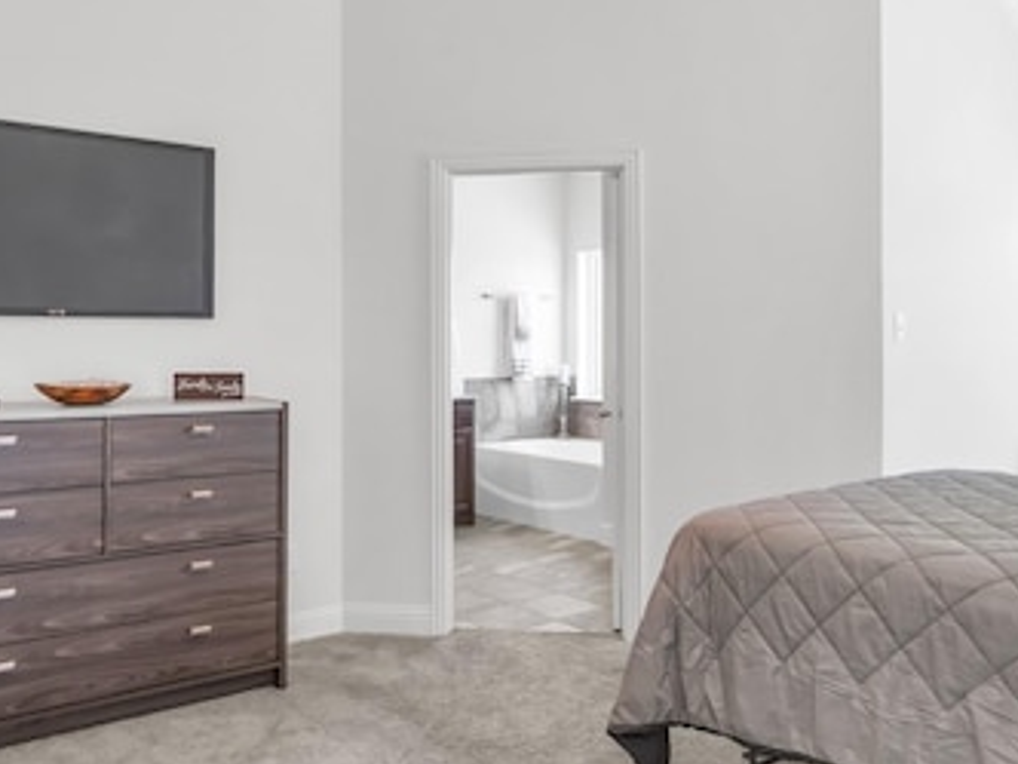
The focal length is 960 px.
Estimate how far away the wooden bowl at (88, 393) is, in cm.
311.5
